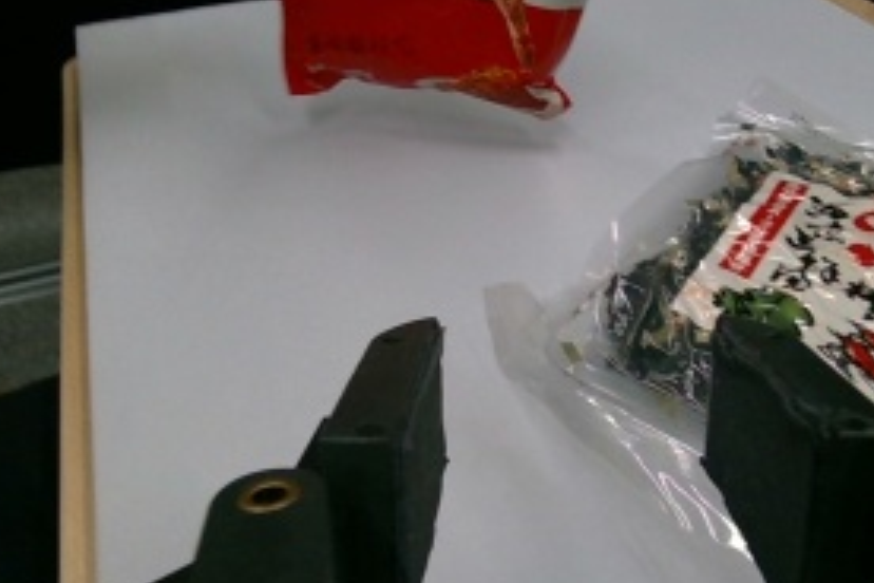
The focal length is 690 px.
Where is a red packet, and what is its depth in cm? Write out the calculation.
Location: (435, 17)
Edges: (283, 30), (574, 30)
Apparent span = 574 - 283 = 291 px
True span ≈ 13.8 cm
Distance from the camera = focal length * true span / apparent span = 690 * 13.8 / 291 = 32.7 cm
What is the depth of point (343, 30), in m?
0.32
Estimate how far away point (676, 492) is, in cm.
22.1
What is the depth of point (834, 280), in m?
0.27
